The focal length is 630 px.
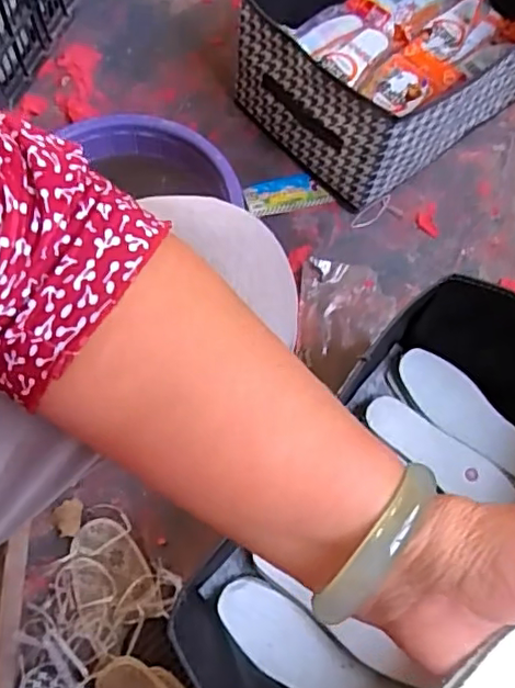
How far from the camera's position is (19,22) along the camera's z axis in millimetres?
954

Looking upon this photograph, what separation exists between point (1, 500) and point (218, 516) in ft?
0.629

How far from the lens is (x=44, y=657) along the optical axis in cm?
66.1

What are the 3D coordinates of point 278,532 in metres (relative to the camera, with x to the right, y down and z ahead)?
(0.008, 0.075, 0.253)

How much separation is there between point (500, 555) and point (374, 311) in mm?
622

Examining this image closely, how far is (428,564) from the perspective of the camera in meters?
0.243

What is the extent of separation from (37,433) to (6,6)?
32.15 inches

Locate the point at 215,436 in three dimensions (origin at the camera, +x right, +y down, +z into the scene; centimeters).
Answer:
(-1.7, 3.6, 24.9)

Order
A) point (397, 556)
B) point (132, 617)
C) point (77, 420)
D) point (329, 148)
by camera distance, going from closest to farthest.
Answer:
1. point (397, 556)
2. point (77, 420)
3. point (132, 617)
4. point (329, 148)

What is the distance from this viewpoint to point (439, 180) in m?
0.935

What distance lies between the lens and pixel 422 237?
90.4 centimetres

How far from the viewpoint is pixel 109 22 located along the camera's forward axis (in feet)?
3.512

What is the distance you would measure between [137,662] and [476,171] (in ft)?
2.608

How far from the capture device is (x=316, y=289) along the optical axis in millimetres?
850

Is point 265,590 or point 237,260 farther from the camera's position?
point 265,590

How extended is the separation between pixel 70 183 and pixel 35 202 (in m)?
0.019

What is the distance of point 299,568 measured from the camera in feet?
0.861

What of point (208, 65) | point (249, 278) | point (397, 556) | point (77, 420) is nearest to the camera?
point (397, 556)

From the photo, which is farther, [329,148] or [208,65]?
[208,65]

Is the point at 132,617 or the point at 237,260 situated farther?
the point at 132,617

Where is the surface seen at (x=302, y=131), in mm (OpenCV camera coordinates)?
(63, -296, 879)

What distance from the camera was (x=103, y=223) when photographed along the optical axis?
0.260 meters

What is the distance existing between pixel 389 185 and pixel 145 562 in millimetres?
581
